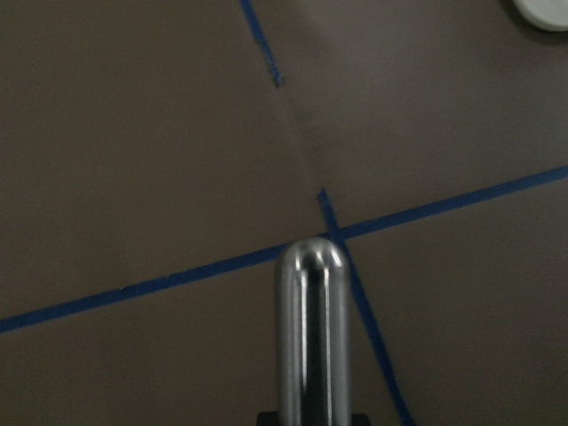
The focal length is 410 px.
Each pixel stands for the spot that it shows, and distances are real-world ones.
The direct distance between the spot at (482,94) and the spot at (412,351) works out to ten inches.
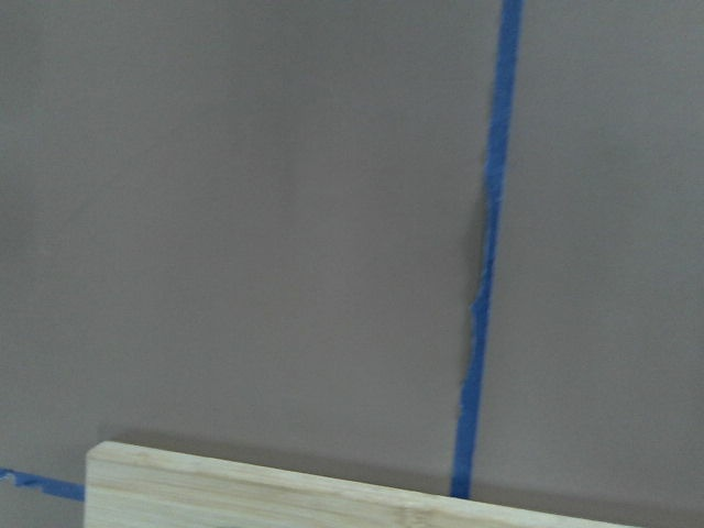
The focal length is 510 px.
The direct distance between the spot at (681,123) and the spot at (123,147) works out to eleven inches.
